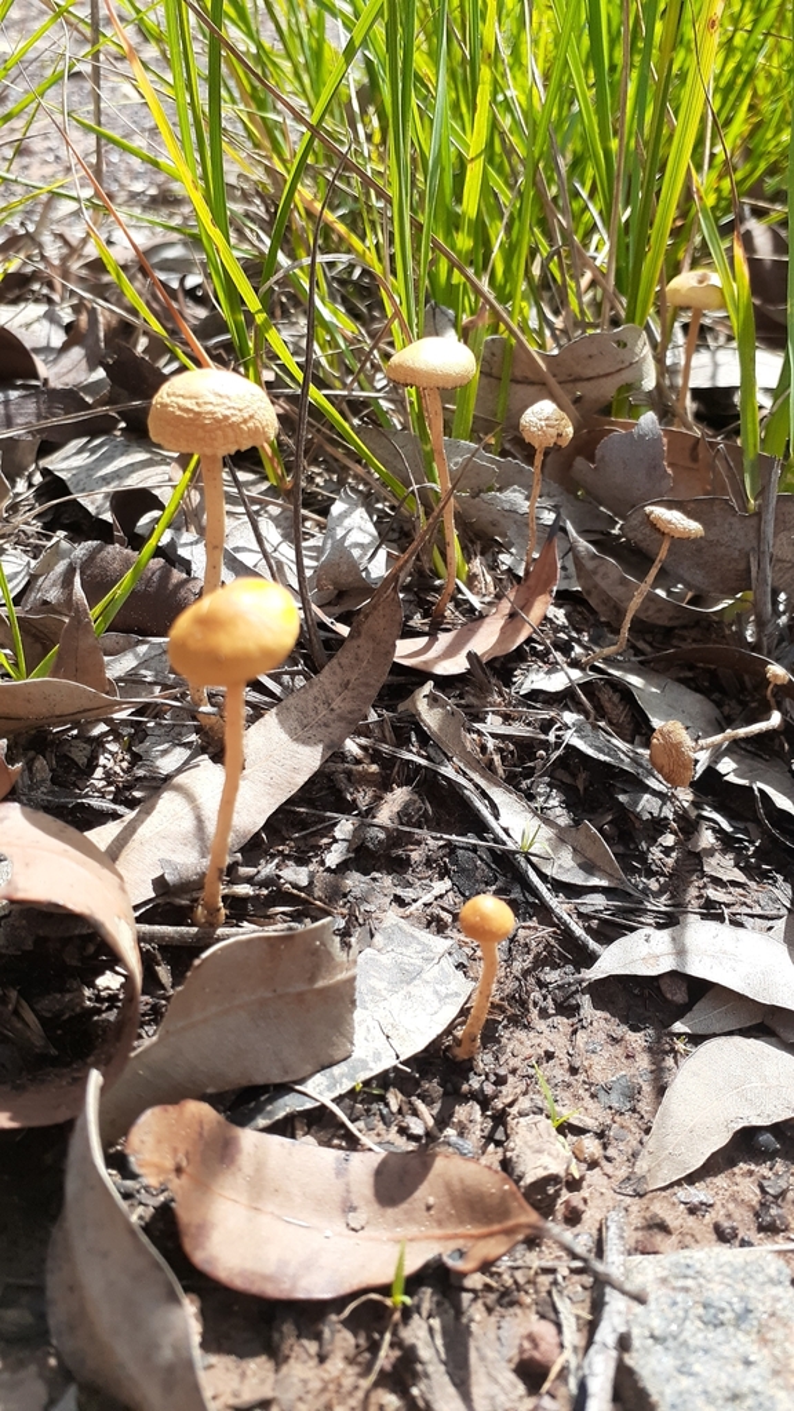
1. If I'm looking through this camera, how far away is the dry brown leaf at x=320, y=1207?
Roughly 218 mm
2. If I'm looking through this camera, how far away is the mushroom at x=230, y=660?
Roughly 199 mm
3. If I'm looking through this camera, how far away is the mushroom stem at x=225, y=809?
Roughly 232 mm
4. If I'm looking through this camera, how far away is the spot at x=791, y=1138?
Roughly 255 mm
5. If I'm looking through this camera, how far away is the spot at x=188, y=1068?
Roughly 224 mm
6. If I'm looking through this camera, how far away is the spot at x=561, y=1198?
Roughly 238 mm
